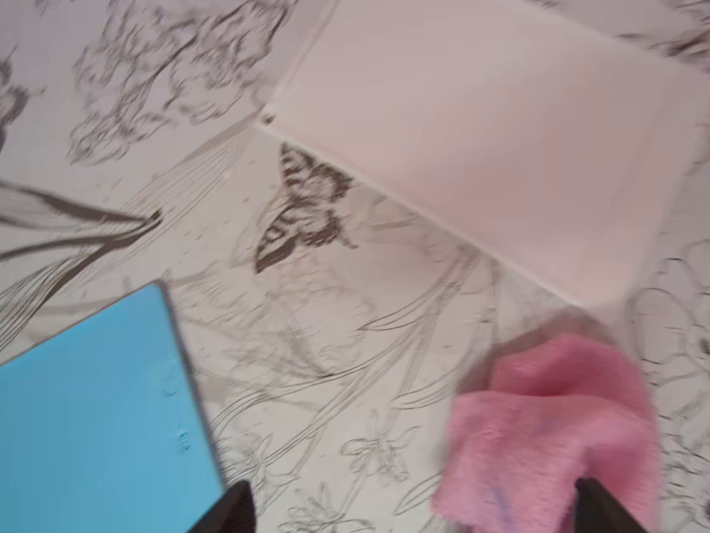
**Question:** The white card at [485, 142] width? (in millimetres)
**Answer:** Looks like 152 millimetres.

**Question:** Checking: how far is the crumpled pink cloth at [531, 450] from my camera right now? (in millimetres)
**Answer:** Close to 181 millimetres.

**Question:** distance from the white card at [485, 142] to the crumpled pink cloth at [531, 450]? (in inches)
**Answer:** Around 6.6 inches, point to point.

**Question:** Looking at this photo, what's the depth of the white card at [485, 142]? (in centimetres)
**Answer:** 26.0 centimetres, roughly.

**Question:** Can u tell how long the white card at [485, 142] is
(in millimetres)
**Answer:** I'd guess 257 millimetres.

